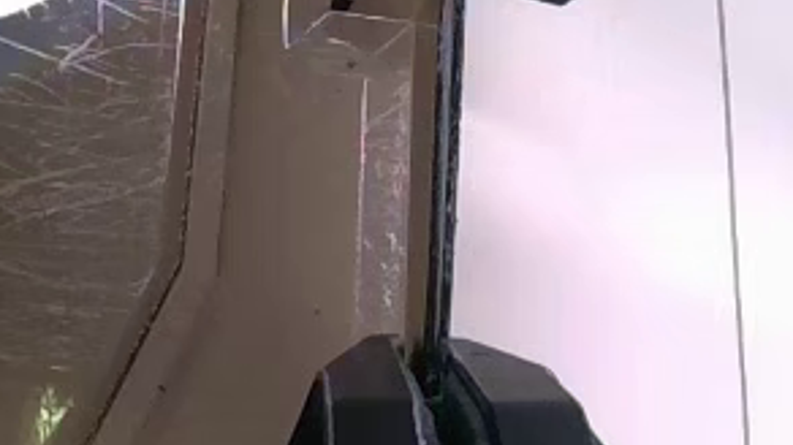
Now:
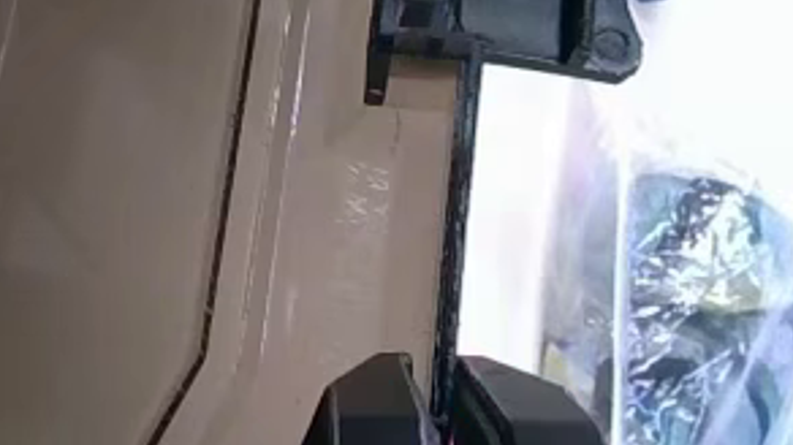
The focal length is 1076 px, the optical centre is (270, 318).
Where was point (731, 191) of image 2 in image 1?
out of view
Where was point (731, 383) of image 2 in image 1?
out of view
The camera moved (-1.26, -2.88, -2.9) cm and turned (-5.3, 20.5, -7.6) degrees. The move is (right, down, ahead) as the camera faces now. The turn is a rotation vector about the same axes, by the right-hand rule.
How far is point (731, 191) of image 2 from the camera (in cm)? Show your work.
Same point in image 1: out of view, so can't triangulate
Depth by eye ≈ 46.0 cm
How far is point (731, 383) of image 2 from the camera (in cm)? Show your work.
Same point in image 1: out of view, so can't triangulate
Depth by eye ≈ 45.9 cm
